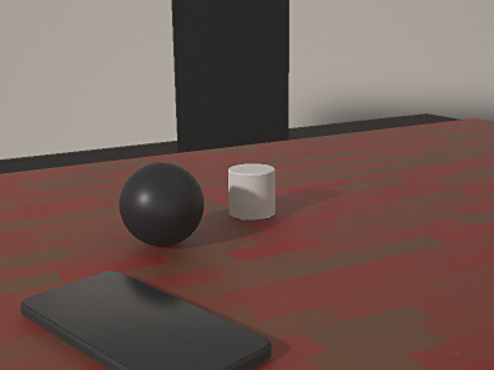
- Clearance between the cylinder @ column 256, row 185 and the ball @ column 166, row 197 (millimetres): 53mm
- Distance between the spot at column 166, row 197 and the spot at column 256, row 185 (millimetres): 112mm
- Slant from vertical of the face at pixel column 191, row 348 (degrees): 90 deg
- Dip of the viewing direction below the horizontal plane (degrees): 15 deg
